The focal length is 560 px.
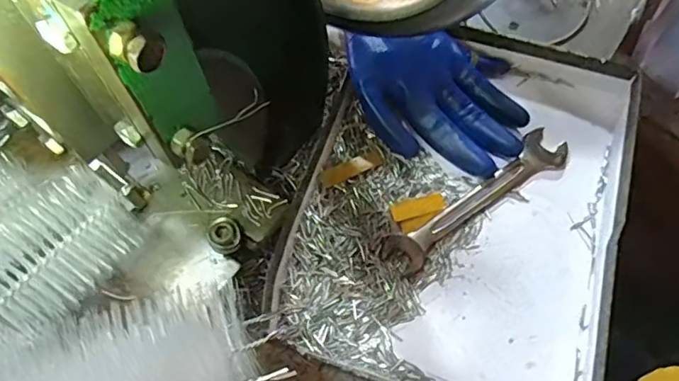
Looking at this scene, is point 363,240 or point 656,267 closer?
point 363,240

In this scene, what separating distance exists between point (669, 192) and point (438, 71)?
783 millimetres

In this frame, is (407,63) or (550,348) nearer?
(550,348)

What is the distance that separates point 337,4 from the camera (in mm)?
398

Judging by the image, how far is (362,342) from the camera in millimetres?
406

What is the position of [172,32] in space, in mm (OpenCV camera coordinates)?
(-65, -62, 221)

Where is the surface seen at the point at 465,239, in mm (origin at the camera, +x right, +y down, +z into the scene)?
(98, 38, 438)

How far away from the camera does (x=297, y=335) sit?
40.4 centimetres

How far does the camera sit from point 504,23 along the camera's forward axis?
0.53m

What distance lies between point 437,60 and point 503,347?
0.755 ft

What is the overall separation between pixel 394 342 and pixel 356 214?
0.328ft

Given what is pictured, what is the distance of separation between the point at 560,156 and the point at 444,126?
0.10 metres

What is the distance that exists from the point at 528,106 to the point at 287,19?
229mm

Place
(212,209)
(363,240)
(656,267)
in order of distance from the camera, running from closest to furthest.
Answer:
(212,209) < (363,240) < (656,267)

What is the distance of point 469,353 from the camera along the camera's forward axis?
0.40 m

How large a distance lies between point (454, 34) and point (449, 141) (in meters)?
0.10

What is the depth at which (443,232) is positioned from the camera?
433 mm

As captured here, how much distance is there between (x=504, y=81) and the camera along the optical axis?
0.50 m

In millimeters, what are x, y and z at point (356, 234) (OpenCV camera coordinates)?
(13, 33, 430)

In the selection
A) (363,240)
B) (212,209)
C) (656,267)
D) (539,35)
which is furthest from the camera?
(656,267)

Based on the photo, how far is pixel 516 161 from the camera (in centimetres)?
46.0

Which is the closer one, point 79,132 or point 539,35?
point 79,132

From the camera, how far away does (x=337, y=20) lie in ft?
1.34
